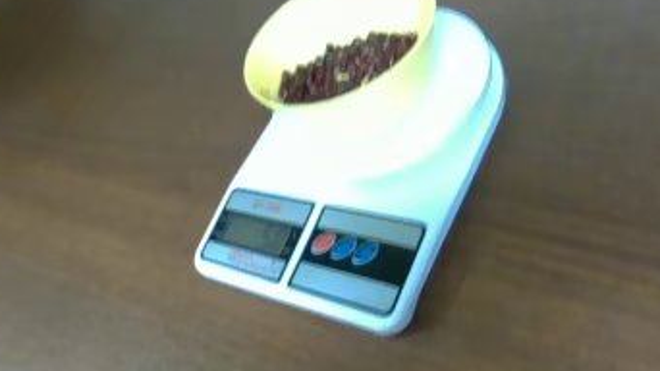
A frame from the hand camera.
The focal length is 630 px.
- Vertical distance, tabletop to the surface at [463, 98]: 3.8 cm
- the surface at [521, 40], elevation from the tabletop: 0.0 cm
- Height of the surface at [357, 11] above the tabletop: 6.3 cm
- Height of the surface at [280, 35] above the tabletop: 7.5 cm
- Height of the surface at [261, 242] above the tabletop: 1.9 cm
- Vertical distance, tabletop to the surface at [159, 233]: 0.0 cm
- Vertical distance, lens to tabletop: 30.1 cm
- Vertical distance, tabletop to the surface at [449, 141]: 2.9 cm
